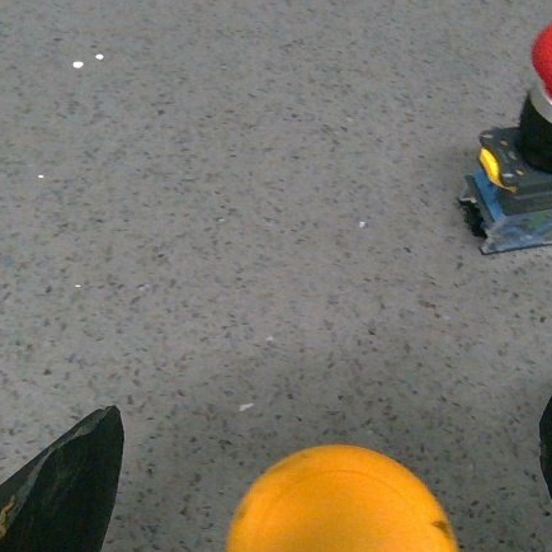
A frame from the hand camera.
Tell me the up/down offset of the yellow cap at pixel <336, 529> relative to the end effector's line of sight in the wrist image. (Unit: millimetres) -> down by 4
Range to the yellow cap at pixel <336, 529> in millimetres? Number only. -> 81
